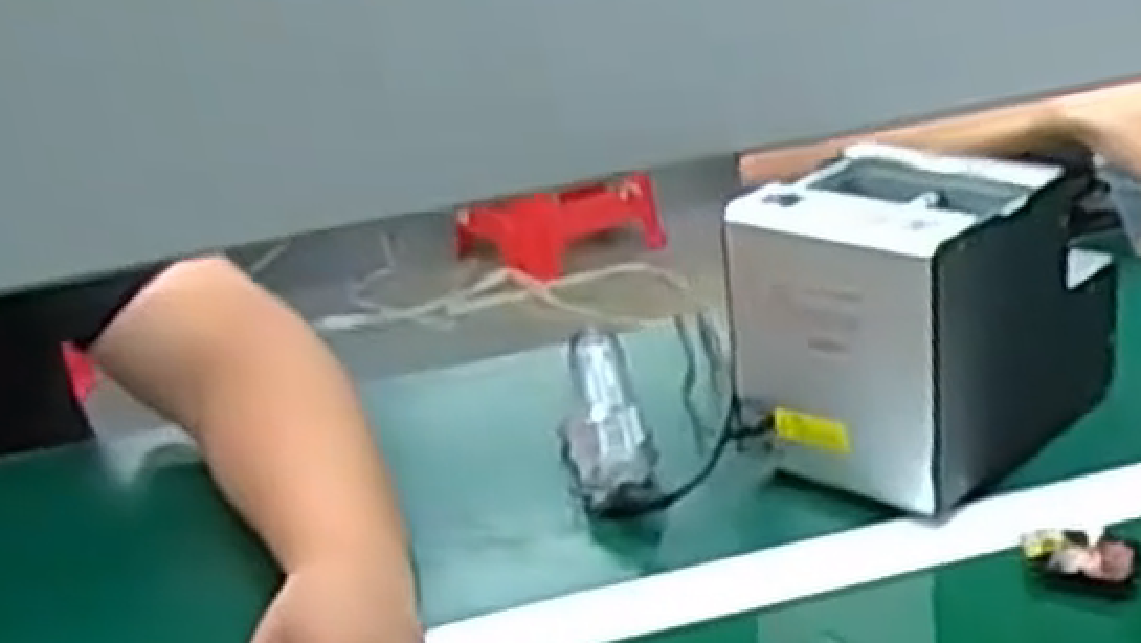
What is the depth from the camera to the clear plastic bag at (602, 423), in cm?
91.4
